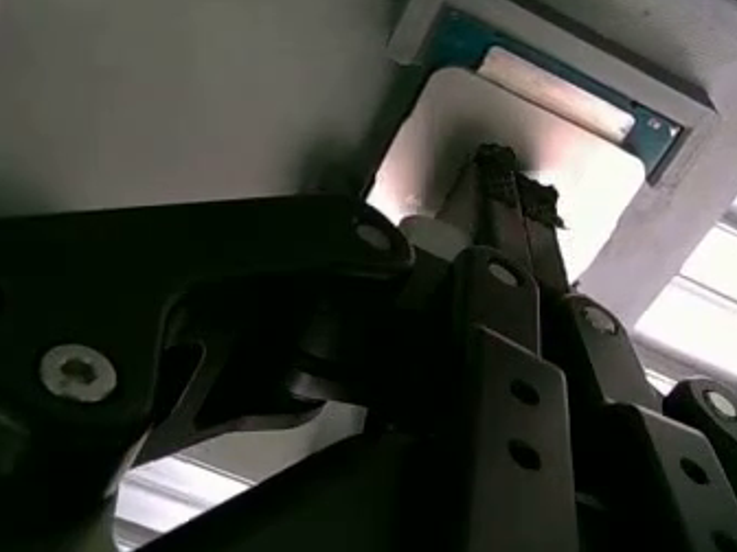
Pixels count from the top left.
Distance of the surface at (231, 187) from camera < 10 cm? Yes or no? no
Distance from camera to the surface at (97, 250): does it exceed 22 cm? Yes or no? no
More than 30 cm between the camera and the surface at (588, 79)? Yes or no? no
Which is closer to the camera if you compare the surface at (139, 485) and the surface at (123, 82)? The surface at (123, 82) is nearer the lens.
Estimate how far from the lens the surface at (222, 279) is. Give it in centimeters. 9 cm from the camera.
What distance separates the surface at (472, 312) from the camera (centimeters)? Roughly 11 cm.
